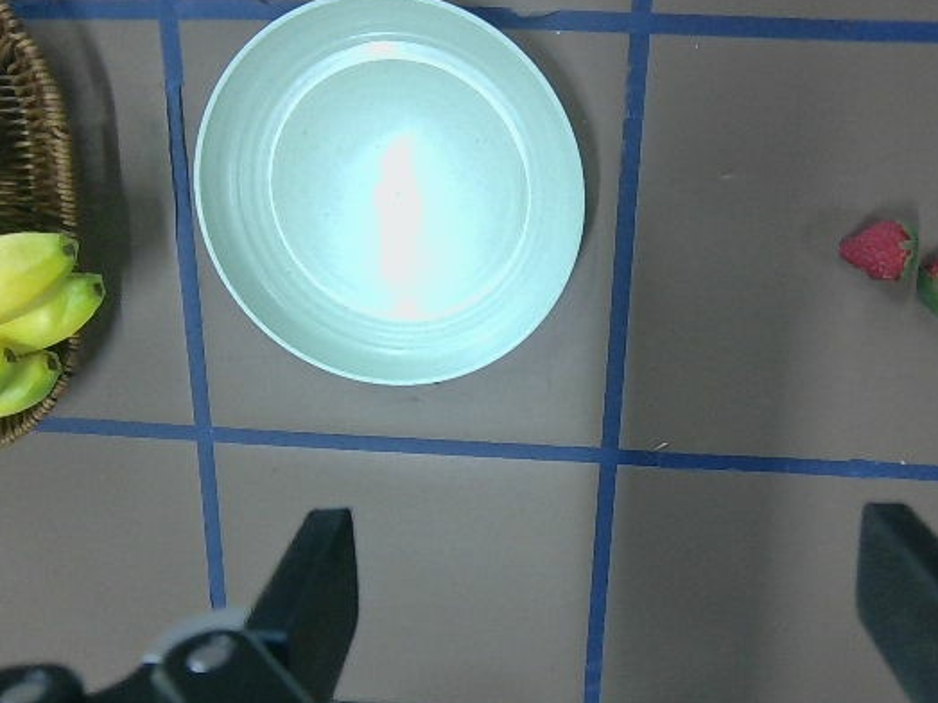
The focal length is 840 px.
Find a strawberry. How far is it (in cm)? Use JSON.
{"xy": [883, 250], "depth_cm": 41.3}
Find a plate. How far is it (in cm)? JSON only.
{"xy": [390, 167], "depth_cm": 43.3}
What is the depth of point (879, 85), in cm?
41.5
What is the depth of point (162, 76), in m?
0.431
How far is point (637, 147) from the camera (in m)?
0.430
